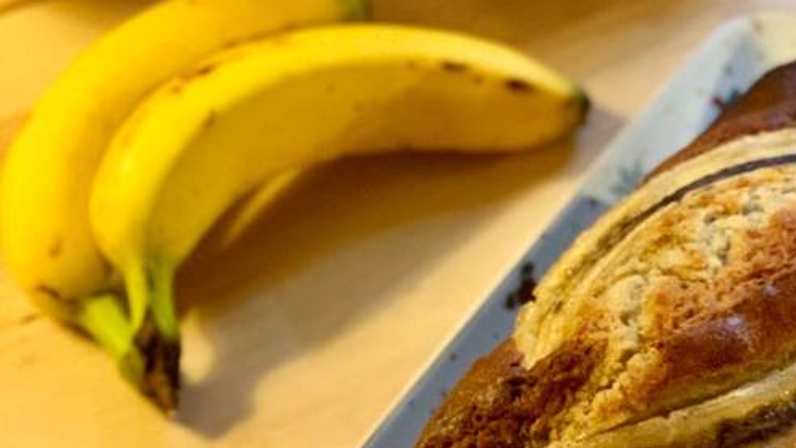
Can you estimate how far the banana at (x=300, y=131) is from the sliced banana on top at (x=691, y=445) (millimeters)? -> They're about 183 millimeters apart.
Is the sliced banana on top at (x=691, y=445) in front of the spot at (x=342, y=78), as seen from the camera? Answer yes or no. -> Yes.
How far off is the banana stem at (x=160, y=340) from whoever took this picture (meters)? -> That's 0.588 meters.
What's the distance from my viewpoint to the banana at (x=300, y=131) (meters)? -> I'd estimate 0.624 meters.
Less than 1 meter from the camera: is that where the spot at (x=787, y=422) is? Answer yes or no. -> Yes.
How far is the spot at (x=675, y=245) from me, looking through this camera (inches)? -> Maybe 21.0 inches.
